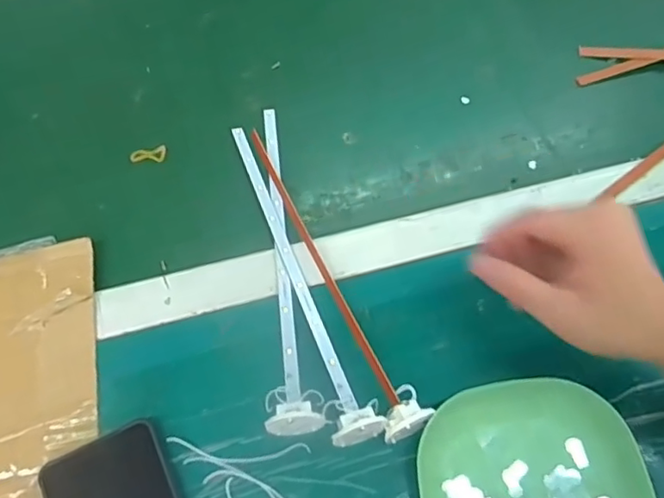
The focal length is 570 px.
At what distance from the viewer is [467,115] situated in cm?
53.3

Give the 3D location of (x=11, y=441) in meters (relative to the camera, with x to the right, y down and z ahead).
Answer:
(-0.223, 0.134, 0.403)

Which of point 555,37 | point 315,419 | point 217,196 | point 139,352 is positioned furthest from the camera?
point 555,37

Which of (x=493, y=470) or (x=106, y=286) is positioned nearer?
(x=493, y=470)

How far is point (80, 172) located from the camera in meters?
0.52

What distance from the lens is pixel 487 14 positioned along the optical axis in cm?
58.5

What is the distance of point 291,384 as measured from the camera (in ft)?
1.32

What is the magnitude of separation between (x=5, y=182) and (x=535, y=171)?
46.7 centimetres

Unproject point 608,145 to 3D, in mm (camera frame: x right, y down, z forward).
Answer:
(248, -93, 511)

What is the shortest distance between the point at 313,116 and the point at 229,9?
0.507 feet

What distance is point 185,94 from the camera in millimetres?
544

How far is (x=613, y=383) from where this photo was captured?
0.42 meters

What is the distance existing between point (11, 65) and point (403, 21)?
394mm

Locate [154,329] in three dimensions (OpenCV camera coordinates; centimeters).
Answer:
(-13.5, 6.1, 43.9)

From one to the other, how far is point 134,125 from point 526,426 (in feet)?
1.38

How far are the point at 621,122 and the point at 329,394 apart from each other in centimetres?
36.7

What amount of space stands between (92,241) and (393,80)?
0.31 m

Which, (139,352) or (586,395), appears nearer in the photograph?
(586,395)

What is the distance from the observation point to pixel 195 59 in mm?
561

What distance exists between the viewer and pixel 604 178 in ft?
1.60

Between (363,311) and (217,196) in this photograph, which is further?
(217,196)

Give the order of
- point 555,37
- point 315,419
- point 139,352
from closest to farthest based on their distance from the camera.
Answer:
point 315,419 → point 139,352 → point 555,37

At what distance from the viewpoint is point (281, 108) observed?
53.8cm
